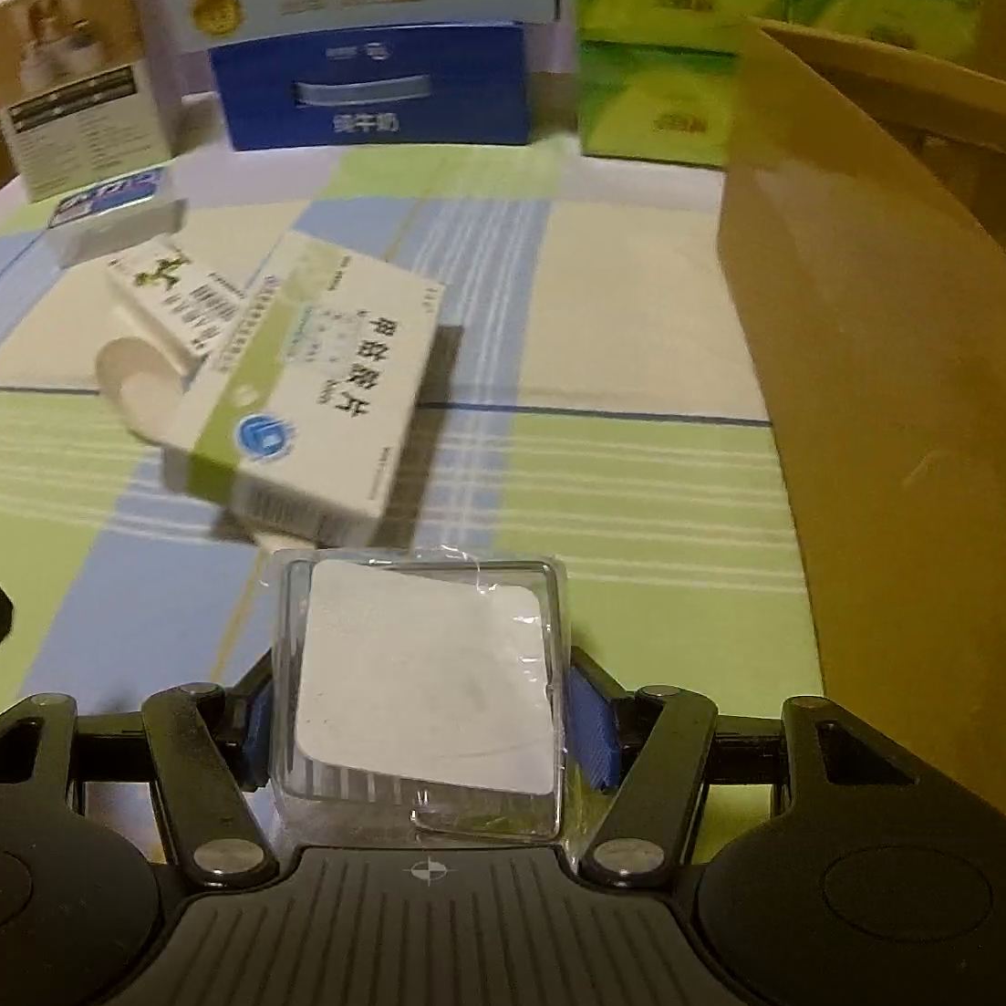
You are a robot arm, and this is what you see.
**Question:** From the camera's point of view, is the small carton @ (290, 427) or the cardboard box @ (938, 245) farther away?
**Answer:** My answer is the small carton.

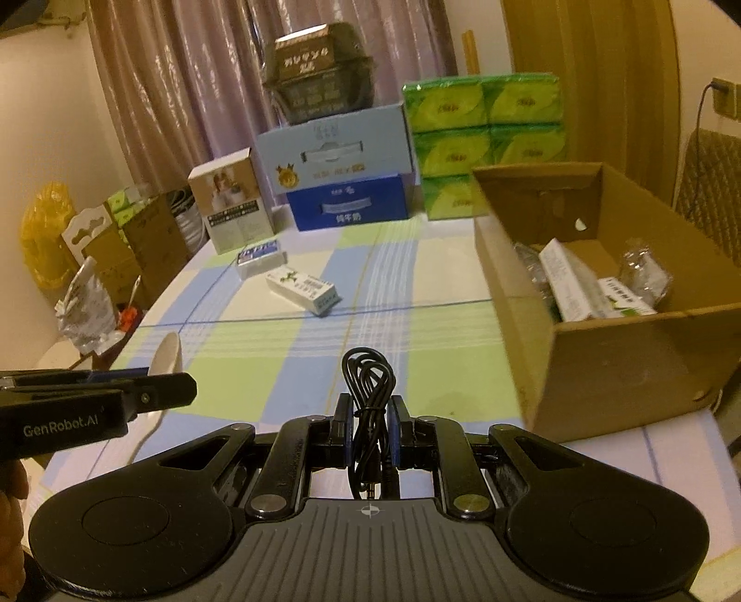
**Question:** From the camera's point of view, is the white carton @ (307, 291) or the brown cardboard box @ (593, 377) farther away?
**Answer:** My answer is the white carton.

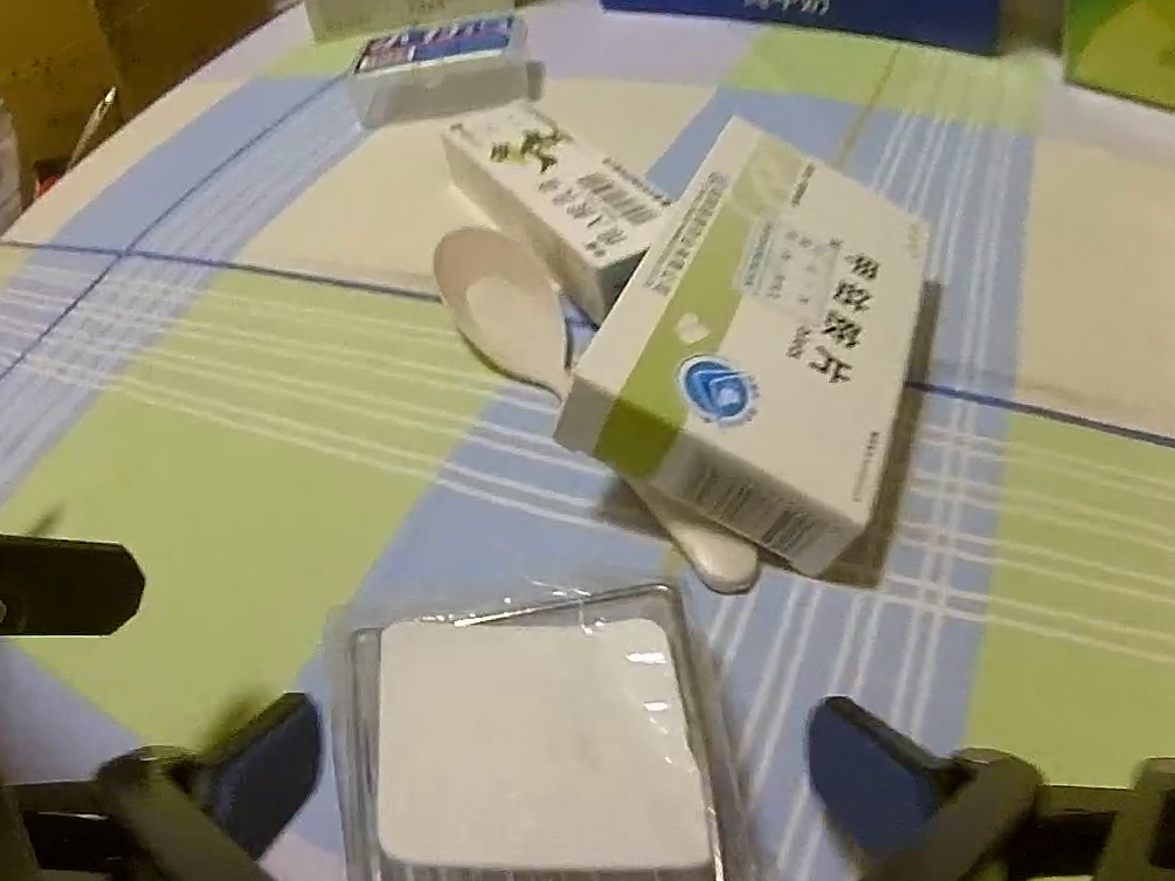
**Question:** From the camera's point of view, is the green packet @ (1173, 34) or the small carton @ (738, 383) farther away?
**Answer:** My answer is the green packet.

